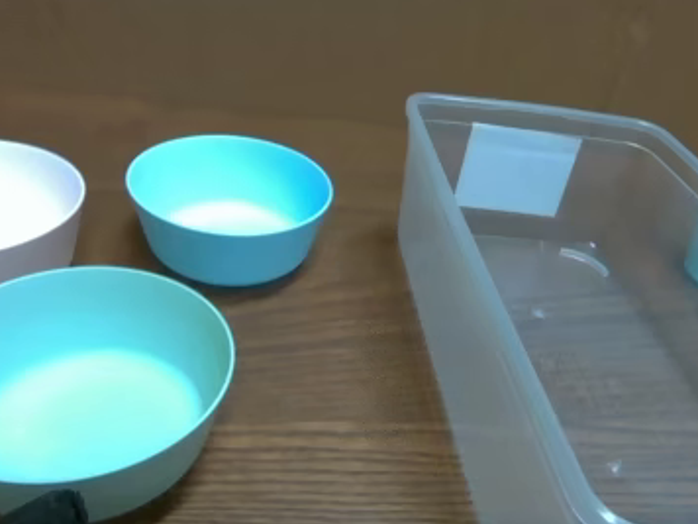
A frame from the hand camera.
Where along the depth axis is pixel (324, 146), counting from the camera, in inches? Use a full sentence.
From where the picture was taken, pixel (324, 146) is about 22 inches away.
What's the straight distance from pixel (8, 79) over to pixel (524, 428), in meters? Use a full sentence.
Measured in 3D, the distance from pixel (8, 79) to pixel (524, 428) is 0.55 meters.
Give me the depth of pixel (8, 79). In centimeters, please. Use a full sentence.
From the viewpoint of this photo, pixel (8, 79) is 57 centimeters away.
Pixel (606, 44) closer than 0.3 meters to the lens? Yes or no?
No
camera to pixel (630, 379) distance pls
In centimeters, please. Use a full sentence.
Relative to the camera, pixel (630, 379) sits at a depth of 36 centimeters.
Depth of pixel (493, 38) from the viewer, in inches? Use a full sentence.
The distance from the camera to pixel (493, 38) is 23 inches.
